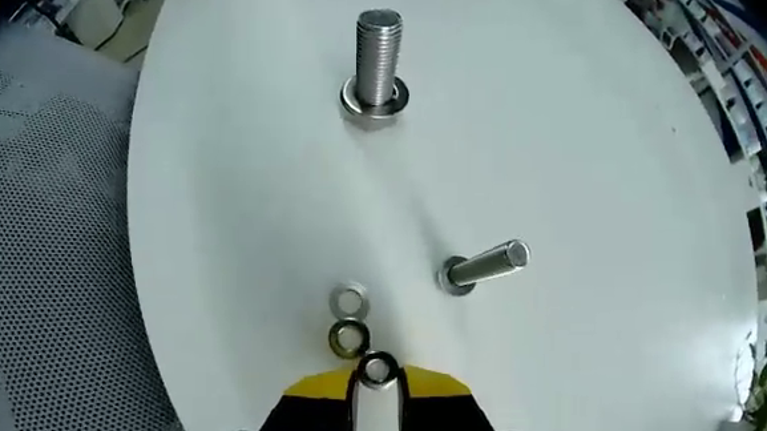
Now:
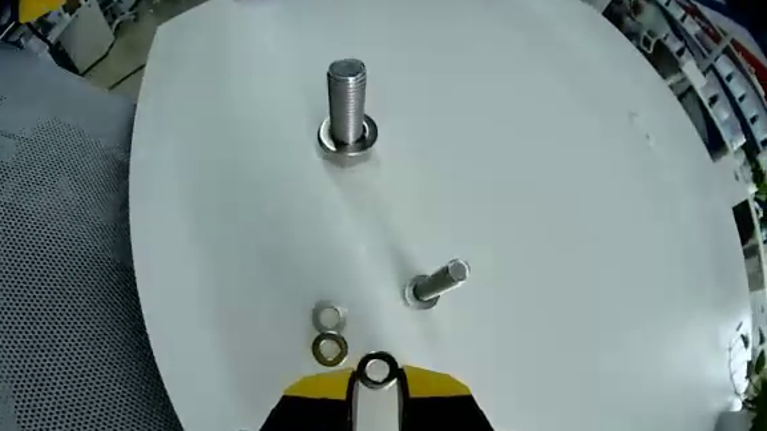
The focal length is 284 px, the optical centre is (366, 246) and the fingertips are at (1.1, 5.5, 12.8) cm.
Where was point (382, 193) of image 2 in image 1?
[410, 162]
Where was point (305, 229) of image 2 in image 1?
[322, 200]
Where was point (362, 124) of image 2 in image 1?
[391, 85]
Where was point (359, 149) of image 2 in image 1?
[387, 112]
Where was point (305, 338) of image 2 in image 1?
[320, 326]
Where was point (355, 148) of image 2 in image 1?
[382, 111]
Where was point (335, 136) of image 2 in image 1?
[361, 96]
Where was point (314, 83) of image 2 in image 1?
[334, 45]
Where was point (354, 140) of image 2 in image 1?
[382, 102]
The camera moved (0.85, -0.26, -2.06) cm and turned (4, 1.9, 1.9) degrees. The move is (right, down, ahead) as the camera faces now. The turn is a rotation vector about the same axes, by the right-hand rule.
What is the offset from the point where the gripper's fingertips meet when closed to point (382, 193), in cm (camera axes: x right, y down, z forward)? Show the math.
Match in image 1: (410, 162)
Lens distortion: too large to triangulate
Estimated depth ≈ 17.0 cm
Right of the camera = (x - centre x) × depth / focal length = (382 - 366) × 17.0 / 284 = 1.0 cm
Down from the camera = (y - centre y) × depth / focal length = (193 - 246) × 17.0 / 284 = -3.2 cm
Offset = (right, down, depth) - fingertips = (1.0, -3.2, 17.0) - (1.1, 5.5, 12.8) = (-0.1, -8.7, 4.2) cm
Is that point where the fingertips would close? no
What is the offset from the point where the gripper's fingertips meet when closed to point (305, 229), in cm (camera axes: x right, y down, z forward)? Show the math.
Match in image 1: (322, 200)
Lens distortion: small
Corrected for the turn = (322, 200) rotated by (-4, -1.9, -1.9) degrees = (312, 222)
Disparity in x = 312 - 305 = 7 px, too small to triangulate
Estimated depth ≈ 16.1 cm
Right of the camera = (x - centre x) × depth / focal length = (305 - 366) × 16.1 / 284 = -3.5 cm
Down from the camera = (y - centre y) × depth / focal length = (229 - 246) × 16.1 / 284 = -1.0 cm
Offset = (right, down, depth) - fingertips = (-3.5, -1.0, 16.1) - (1.1, 5.5, 12.8) = (-4.6, -6.5, 3.3) cm
Is that point where the fingertips would close? no
